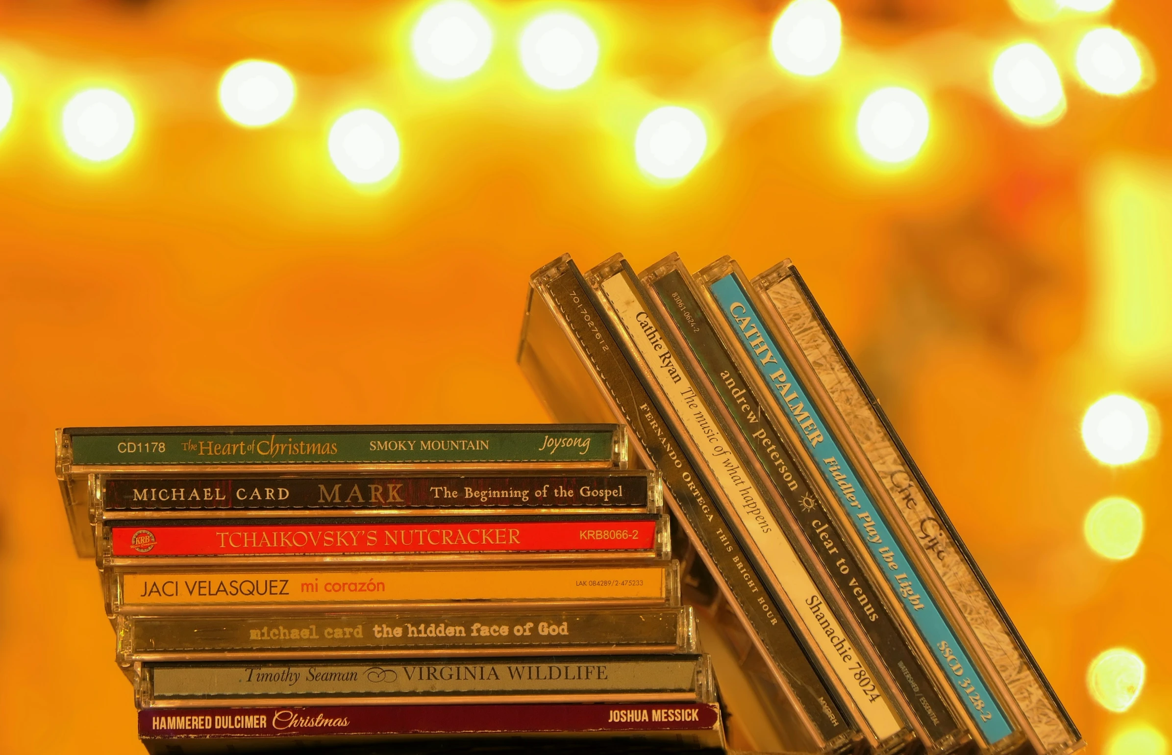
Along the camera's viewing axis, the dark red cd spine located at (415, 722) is 0.382 m out.
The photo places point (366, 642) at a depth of 0.389 m.
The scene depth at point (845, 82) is 0.558 m.
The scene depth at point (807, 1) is 0.565 m.
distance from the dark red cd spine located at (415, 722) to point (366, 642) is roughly 0.021 m
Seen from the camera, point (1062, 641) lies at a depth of 0.498 m.
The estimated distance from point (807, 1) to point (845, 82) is 0.030 m.
